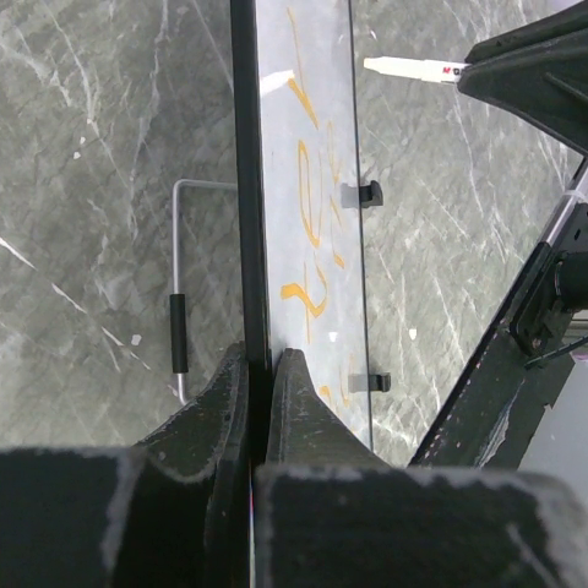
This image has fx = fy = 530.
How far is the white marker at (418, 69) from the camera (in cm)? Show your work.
True span ≈ 4.7 cm
Opposite edges: (364, 65), (461, 73)
Span in pixels = √((461 - 364)² + (73 - 65)²) = 97 px
Distance = focal length · true span / span in pixels = 530 · 4.7 / 97 = 25.7 cm
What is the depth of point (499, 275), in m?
0.54
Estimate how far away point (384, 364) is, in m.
0.45
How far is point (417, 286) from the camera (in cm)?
47.6
